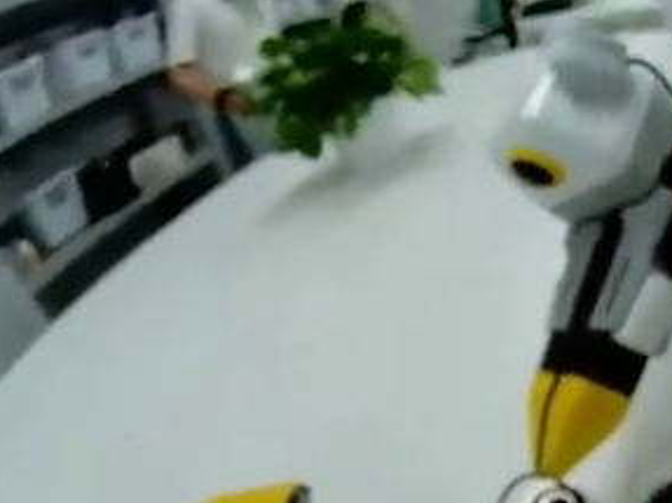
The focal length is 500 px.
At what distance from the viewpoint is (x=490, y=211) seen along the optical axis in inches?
23.24

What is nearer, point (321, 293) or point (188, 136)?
point (321, 293)

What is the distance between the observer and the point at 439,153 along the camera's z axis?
87.1cm

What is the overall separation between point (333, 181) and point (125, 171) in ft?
5.43

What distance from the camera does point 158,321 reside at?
70.9 centimetres

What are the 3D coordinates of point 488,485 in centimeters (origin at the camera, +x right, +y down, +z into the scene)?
(8.5, 14.4, 27.0)

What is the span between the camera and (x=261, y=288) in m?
0.66

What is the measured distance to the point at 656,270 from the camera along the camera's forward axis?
167mm

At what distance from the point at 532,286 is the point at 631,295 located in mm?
256

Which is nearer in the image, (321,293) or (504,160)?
(504,160)

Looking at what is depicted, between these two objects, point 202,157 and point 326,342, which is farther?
point 202,157

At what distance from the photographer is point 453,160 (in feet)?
2.67

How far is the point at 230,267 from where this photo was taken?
0.78 metres

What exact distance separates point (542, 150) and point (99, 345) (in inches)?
29.41

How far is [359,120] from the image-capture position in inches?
33.46

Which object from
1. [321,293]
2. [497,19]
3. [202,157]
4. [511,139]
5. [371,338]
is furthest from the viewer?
[202,157]

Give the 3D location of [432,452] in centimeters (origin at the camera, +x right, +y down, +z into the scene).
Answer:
(5.8, 13.6, 31.2)

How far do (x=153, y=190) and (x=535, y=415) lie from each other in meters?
2.35

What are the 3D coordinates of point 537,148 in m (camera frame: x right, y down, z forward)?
(0.083, -0.044, 0.193)

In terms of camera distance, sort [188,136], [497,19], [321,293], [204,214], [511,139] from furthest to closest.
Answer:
[188,136] > [497,19] > [204,214] > [321,293] > [511,139]

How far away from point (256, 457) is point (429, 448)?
14.8 cm

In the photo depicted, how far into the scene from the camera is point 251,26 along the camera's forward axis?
160.5 cm

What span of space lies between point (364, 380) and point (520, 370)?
0.13 meters
